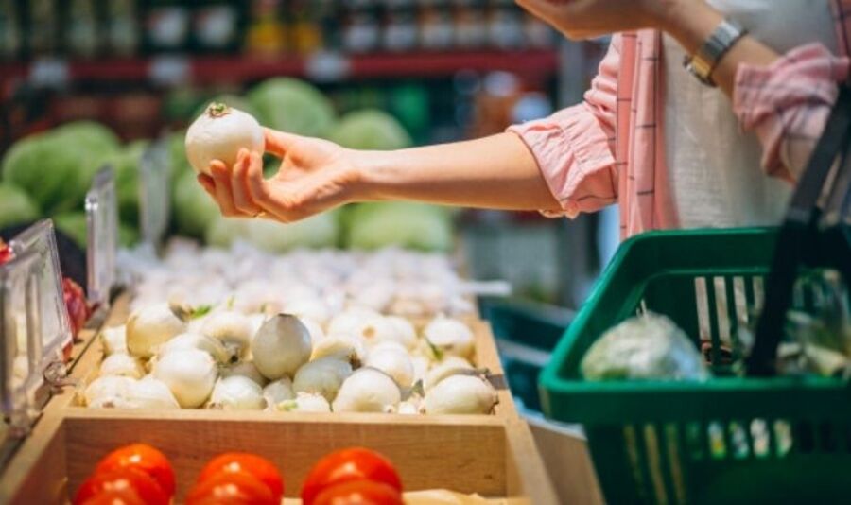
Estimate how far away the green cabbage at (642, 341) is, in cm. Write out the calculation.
Edge pixels: (579, 369), (707, 369)
True size ≈ 13.9 cm
Apparent size = 707 − 579 = 128 px
Focal length ≈ 1290 px
Depth = focal length × true size / apparent size = 1290 × 13.9 / 128 = 140.1 cm
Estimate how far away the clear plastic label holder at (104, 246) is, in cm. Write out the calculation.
Edge pixels: (101, 167), (105, 308)
True size ≈ 29.4 cm
Apparent size = √((105 − 101)² + (308 − 167)²) = 141 px
Depth = focal length × true size / apparent size = 1290 × 29.4 / 141 = 269.0 cm
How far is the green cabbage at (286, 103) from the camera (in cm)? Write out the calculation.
Edge pixels: (247, 97), (335, 116)
True size ≈ 32.8 cm
Apparent size = √((335 − 247)² + (116 − 97)²) = 90 px
Depth = focal length × true size / apparent size = 1290 × 32.8 / 90 = 470.1 cm
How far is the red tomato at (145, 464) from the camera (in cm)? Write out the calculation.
Edge pixels: (97, 464), (175, 490)
True size ≈ 10.7 cm
Apparent size = √((175 − 97)² + (490 − 464)²) = 82 px
Depth = focal length × true size / apparent size = 1290 × 10.7 / 82 = 168.3 cm
